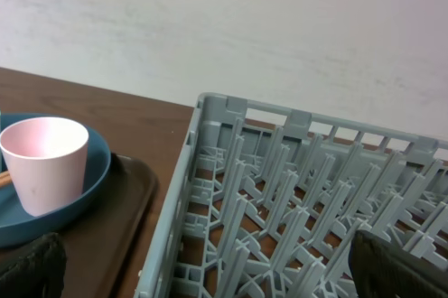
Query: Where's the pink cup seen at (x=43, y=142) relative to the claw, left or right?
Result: Left
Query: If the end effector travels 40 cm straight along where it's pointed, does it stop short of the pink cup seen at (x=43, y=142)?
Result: No
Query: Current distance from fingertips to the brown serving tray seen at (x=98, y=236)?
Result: Approx. 229 mm
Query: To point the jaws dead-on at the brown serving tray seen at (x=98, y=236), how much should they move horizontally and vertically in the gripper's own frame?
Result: 104 mm left / 129 mm down
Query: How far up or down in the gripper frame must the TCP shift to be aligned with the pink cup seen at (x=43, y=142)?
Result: 49 mm down
